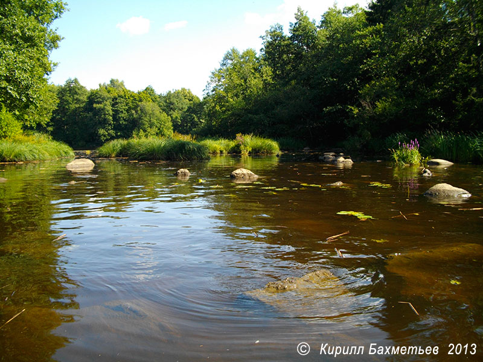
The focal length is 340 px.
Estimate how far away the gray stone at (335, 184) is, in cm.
784.4
